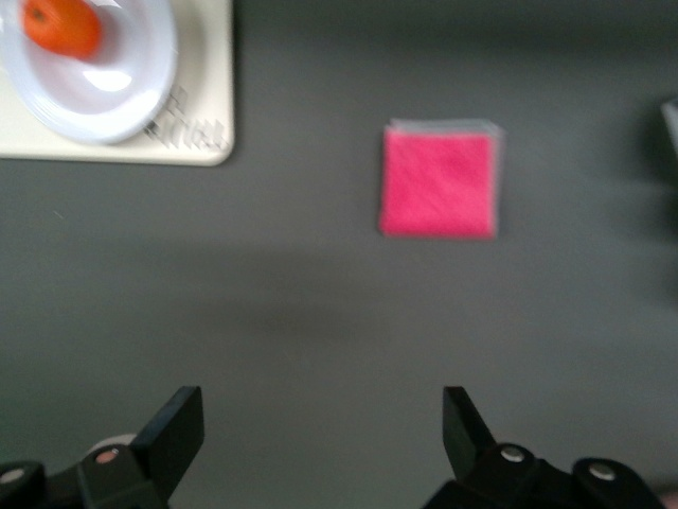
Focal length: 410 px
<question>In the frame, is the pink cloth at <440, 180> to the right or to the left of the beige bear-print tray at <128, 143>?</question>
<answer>Right.</answer>
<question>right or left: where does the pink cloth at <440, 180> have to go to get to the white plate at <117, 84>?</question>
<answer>Left.</answer>
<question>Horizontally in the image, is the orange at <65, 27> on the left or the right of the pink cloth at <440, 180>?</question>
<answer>Left.</answer>
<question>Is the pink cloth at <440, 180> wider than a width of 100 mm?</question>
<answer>Yes.</answer>
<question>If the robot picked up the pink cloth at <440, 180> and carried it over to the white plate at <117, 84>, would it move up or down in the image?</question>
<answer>Up.</answer>
